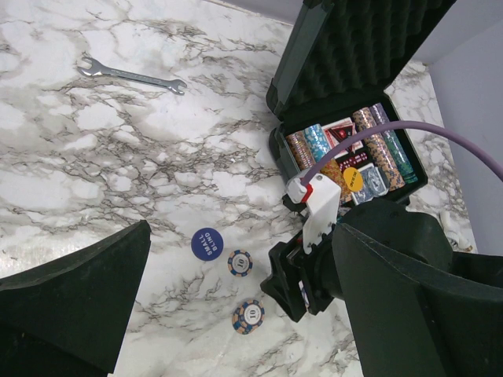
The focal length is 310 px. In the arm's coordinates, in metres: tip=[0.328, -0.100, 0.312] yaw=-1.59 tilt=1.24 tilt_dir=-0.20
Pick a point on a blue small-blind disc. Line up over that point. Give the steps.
Blue small-blind disc: at (207, 243)
Spot straight below the gripper: (143, 270)
Gap right in the image ≈ 0.083 m
Gap up in the image ≈ 0.041 m
Image right, in the arm's axes = (cos(yaw), sin(yaw)) = (cos(-1.59), sin(-1.59)) = (-0.019, -1.000)
Image up, in the arm's axes = (-sin(yaw), cos(yaw)) = (1.000, -0.019)
Move = gap right × image right + gap up × image up = 0.083 × (-0.019, -1.000) + 0.041 × (1.000, -0.019) = (0.039, -0.084) m
Goal = tip + move = (0.328, -0.100) + (0.039, -0.084) = (0.367, -0.184) m
Length of the move = √(0.039² + (-0.084)²) = 0.093 m
Already lined up (within 0.02 m)? 0.093 ≥ 0.02, so no
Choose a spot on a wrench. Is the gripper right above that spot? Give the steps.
Wrench: at (98, 70)
Spot straight below the gripper: (143, 270)
Gap right in the image ≈ -0.092 m
Gap up in the image ≈ 0.274 m
Image right, in the arm's axes = (cos(yaw), sin(yaw)) = (cos(-1.59), sin(-1.59)) = (-0.019, -1.000)
Image up, in the arm's axes = (-sin(yaw), cos(yaw)) = (1.000, -0.019)
Move = gap right × image right + gap up × image up = -0.092 × (-0.019, -1.000) + 0.274 × (1.000, -0.019) = (0.276, 0.087) m
Goal = tip + move = (0.328, -0.100) + (0.276, 0.087) = (0.604, -0.013) m
Length of the move = √(0.276² + 0.087²) = 0.289 m
Lined up (within 0.02 m)? 0.289 ≥ 0.02, so no
